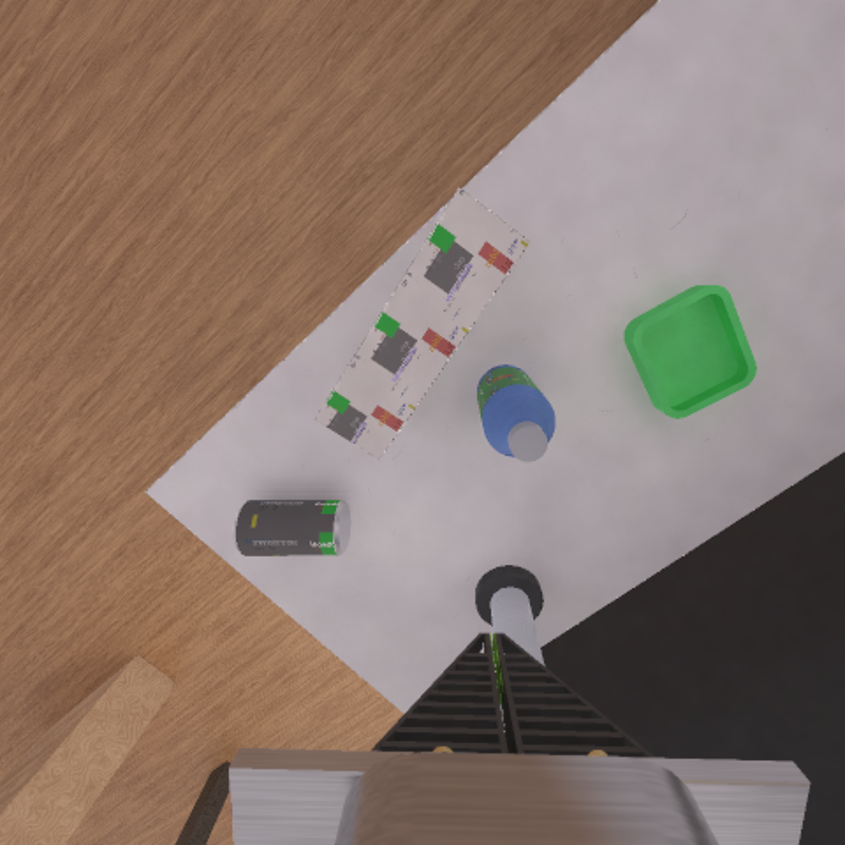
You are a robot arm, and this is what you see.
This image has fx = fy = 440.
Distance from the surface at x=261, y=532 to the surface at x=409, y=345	29.3 cm
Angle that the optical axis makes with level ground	72°
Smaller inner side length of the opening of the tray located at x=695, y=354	8.9 cm
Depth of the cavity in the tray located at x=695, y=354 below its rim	1.9 cm
